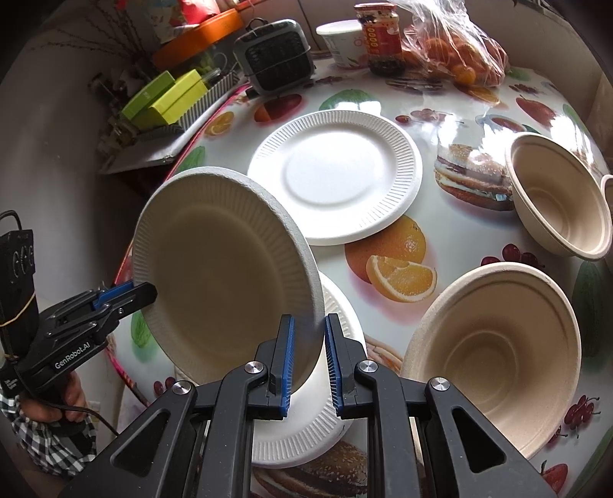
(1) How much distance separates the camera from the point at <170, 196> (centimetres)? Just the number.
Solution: 14.7
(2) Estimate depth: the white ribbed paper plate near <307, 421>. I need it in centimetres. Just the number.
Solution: 13.6
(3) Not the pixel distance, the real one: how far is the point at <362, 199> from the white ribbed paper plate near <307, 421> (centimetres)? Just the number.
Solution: 18.4
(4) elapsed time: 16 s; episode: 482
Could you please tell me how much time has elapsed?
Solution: The elapsed time is 16 seconds.
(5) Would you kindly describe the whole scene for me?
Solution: A table with a glossy cover printed with fruit and burgers holds white ribbed plates and beige bowls, while a black gripper with blue-edged jaws reaches in from the bottom and another at the left holds a plate. At the back are a jar with a red lid, a clear plastic bag of small orange fruit, a dark boxy object and some green and orange containers. A hand and a checked sleeve can be seen at the lower left.
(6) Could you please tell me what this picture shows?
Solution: It shows black grippers handling a white disposable plate above a table with a food-patterned cover, where more plates and some bowls are set out.
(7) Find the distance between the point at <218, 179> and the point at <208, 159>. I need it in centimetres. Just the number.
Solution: 23.4
